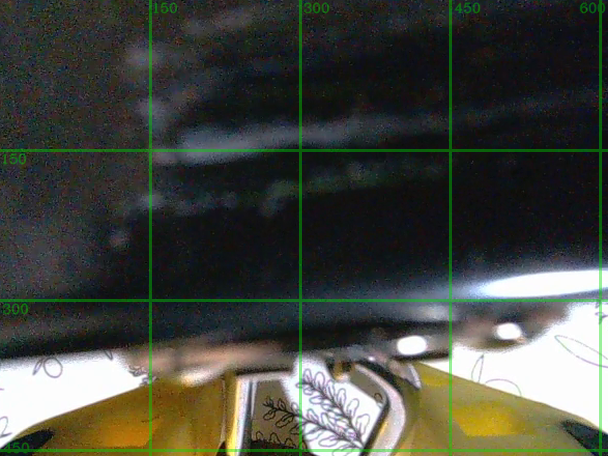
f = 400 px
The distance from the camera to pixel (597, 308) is 0.09 m.
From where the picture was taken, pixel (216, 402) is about 0.08 m away.
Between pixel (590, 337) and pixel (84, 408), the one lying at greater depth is pixel (590, 337).
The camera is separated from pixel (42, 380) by 0.10 m.
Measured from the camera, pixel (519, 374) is 0.09 m away.
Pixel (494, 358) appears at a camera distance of 0.09 m.
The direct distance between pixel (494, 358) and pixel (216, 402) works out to 0.06 m.
